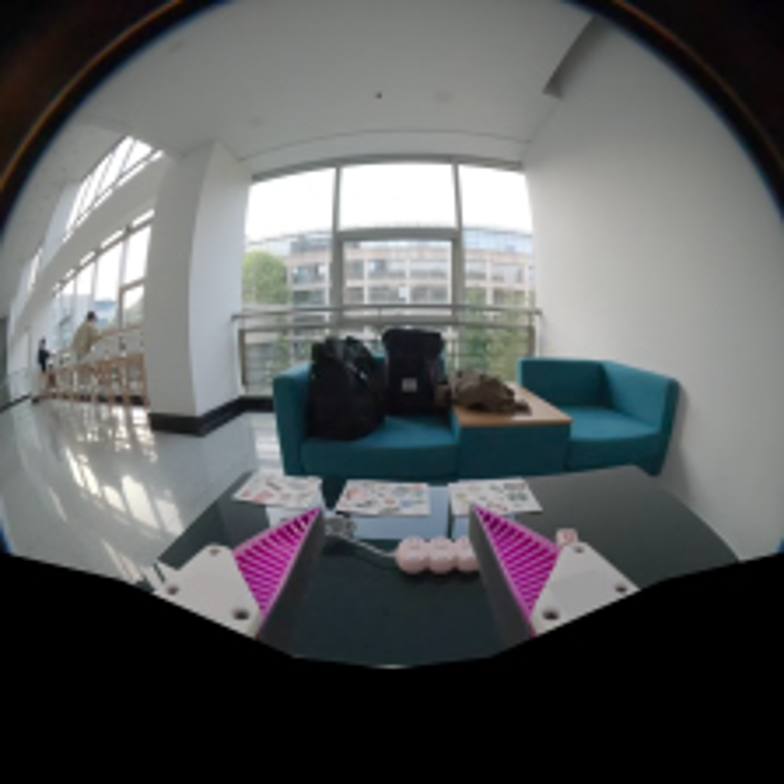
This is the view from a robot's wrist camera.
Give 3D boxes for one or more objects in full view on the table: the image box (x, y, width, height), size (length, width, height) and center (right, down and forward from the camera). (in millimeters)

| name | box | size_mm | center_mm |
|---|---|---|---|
| pink ball object | [427, 536, 31, 38] | [51, 50, 38] | [82, 281, 458] |
| pink ball object | [396, 536, 34, 38] | [57, 57, 36] | [31, 281, 463] |

